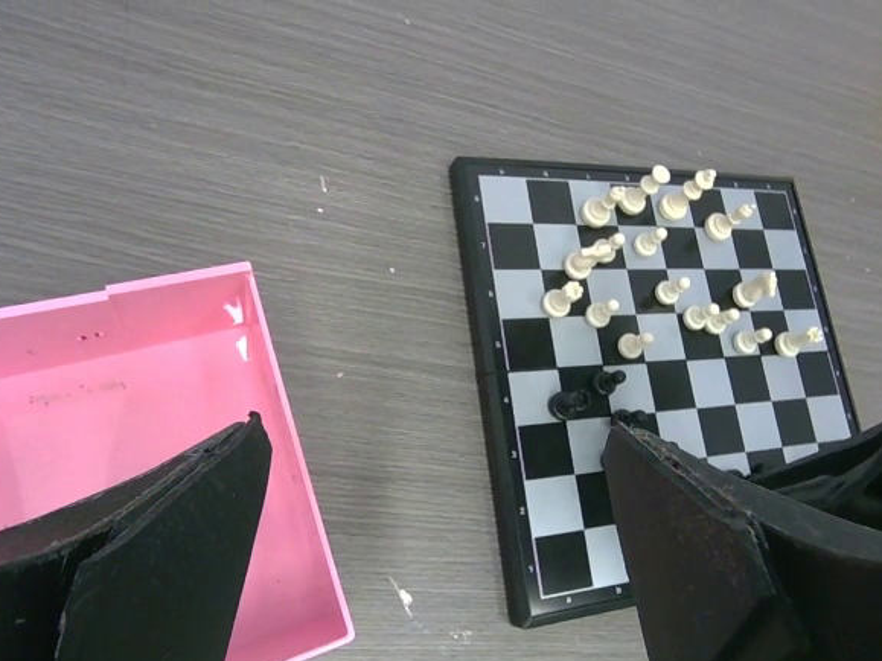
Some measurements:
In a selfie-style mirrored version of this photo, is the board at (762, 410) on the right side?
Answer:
no
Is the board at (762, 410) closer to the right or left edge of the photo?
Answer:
right
